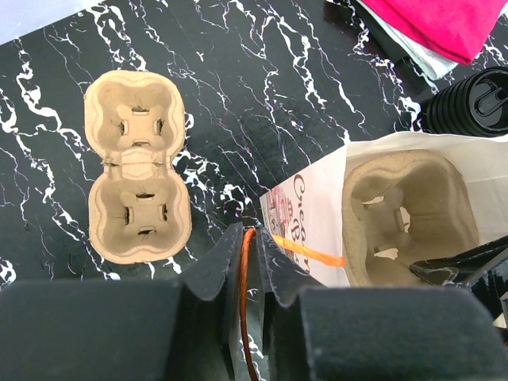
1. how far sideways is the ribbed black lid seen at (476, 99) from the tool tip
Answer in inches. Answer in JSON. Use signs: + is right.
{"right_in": 11.9}
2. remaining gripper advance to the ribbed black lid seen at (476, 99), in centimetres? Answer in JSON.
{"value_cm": 28.9}
